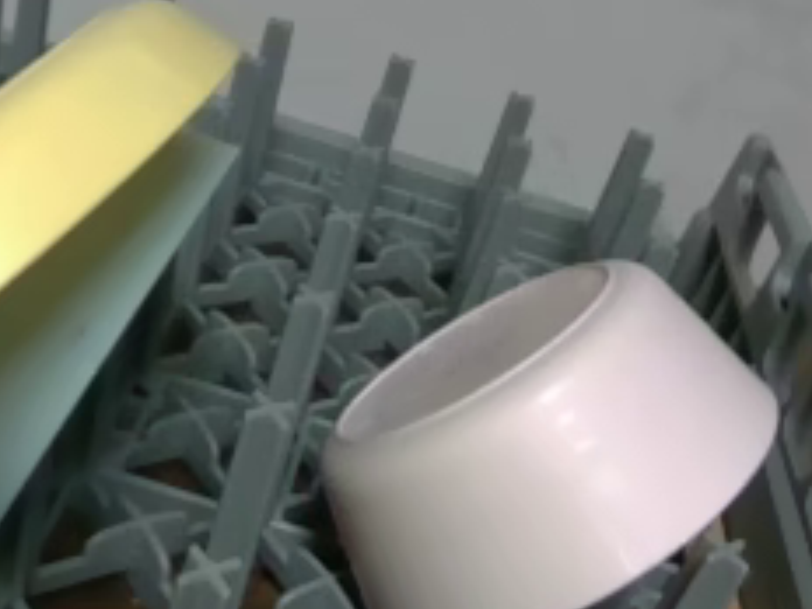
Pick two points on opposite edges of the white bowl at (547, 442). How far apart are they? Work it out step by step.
True size ≈ 10.3 cm
Edge pixels: (357, 575), (715, 336)
Size in pixels = √((715 - 357)² + (575 - 336)²) = 430 px
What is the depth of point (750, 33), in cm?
55.2
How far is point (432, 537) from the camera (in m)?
0.252
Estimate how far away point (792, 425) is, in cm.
35.6
